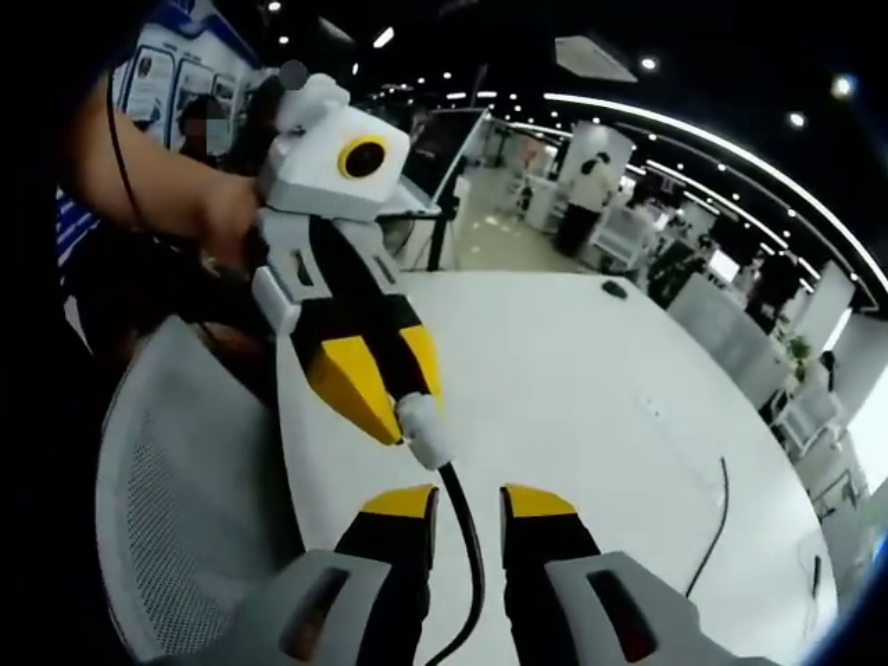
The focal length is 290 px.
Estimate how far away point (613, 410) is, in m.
0.449
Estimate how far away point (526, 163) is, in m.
4.666
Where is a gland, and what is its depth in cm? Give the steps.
Pixel: (426, 436)
Opposite edges: (403, 438), (440, 426)
Span in the image = sqrt((440 - 403)^2 + (438 - 426)^2) = 39 px
Actual span: about 1.7 cm
Distance = focal length * actual span / span in the image = 290 * 1.7 / 39 = 12.6 cm
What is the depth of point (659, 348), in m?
0.677
